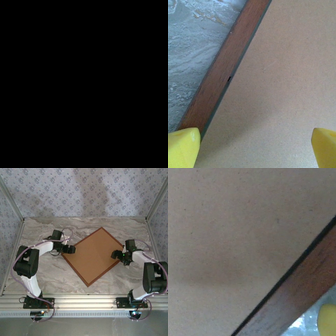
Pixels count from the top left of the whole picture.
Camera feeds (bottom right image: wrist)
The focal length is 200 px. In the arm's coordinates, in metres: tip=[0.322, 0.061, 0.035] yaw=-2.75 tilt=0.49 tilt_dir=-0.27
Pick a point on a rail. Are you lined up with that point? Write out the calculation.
Rail: at (320, 270)
Spot straight below the gripper: (244, 298)
Gap right in the picture ≈ 0.038 m
Gap up in the picture ≈ 0.020 m
Picture right, in the arm's axes = (cos(yaw), sin(yaw)) = (cos(-2.75), sin(-2.75)) = (-0.924, -0.382)
Picture up, in the arm's axes = (-sin(yaw), cos(yaw)) = (0.382, -0.924)
Move = gap right · picture right + gap up · picture up = 0.038 · (-0.924, -0.382) + 0.020 · (0.382, -0.924) = (-0.027, -0.033) m
New position = tip + move = (0.322, 0.061) + (-0.027, -0.033) = (0.295, 0.028) m
Distance to move = √((-0.027)² + (-0.033)²) = 0.043 m
Lined up (within 0.02 m)? 0.043 ≥ 0.02, so no
